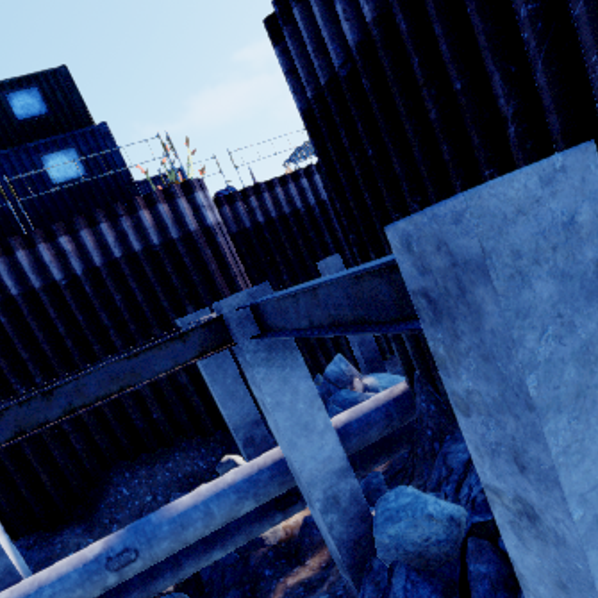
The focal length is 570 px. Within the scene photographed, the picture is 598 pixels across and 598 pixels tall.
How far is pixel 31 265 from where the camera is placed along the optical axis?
1530 centimetres

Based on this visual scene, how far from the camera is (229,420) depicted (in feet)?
37.8

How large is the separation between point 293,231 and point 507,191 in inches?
769

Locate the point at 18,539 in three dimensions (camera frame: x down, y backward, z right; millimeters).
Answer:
(5968, -14299, -6756)

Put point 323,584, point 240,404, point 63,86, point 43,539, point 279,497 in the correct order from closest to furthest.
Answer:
point 323,584 < point 279,497 < point 240,404 < point 43,539 < point 63,86

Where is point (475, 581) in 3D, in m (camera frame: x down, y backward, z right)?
(2.66, -4.86, 1.66)

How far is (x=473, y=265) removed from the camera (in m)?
1.95

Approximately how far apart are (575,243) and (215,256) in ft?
49.1

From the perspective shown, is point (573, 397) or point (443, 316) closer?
point (573, 397)

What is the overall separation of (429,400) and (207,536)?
416 centimetres

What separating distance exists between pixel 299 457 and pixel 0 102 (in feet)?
58.1

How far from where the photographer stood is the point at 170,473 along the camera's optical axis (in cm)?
1490

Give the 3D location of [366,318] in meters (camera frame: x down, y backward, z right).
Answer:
(0.14, -3.73, 0.46)

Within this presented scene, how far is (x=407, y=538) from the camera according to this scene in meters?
5.62

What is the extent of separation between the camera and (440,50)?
573 centimetres

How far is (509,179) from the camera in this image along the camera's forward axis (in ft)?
6.34

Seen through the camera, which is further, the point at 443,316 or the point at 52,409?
the point at 52,409

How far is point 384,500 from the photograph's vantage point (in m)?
6.20

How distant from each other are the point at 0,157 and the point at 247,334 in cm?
1370

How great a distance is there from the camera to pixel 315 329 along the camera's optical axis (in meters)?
4.71

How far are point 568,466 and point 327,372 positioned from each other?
45.3ft

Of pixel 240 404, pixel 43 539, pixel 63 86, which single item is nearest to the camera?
pixel 240 404

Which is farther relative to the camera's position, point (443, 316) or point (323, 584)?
point (323, 584)
